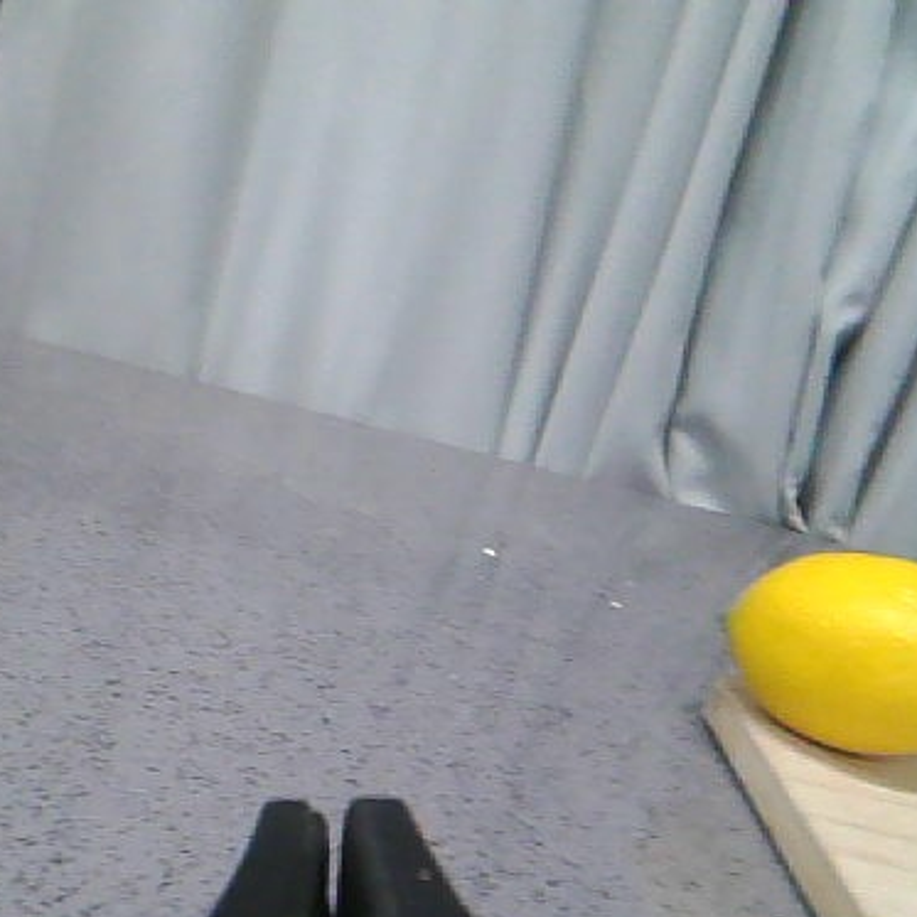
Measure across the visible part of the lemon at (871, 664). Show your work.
True size ≈ 6.6 cm
Endpoints: (871, 554), (871, 755)
Size in pixels = 755 - 554 = 201 px
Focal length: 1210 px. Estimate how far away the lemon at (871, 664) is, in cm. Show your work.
Distance = focal length * true size / size in pixels = 1210 * 6.6 / 201 = 39.7 cm
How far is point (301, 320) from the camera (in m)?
0.768
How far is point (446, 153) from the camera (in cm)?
72.0
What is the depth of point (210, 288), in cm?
76.7
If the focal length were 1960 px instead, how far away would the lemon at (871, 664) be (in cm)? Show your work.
Distance = focal length * true size / size in pixels = 1960 * 6.6 / 201 = 64.4 cm
